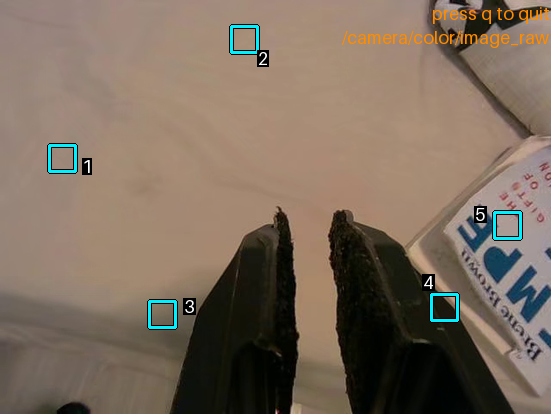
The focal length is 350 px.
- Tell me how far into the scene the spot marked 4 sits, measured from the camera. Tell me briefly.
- In this image, the depth of the spot marked 4 is roughly 6.4cm.
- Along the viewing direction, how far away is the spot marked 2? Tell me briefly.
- From where the picture was taken, the spot marked 2 is about 39.5cm away.
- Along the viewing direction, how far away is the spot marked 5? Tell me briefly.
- The estimated depth of the spot marked 5 from the camera is 28.6cm.
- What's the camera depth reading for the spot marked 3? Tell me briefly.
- The camera sees the spot marked 3 at a depth of 26.8cm.
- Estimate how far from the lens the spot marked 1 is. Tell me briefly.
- The estimated depth of the spot marked 1 from the camera is 30.9cm.
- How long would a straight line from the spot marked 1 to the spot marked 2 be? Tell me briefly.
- The segment joining the spot marked 1 and the spot marked 2 has a length of 23.0cm.
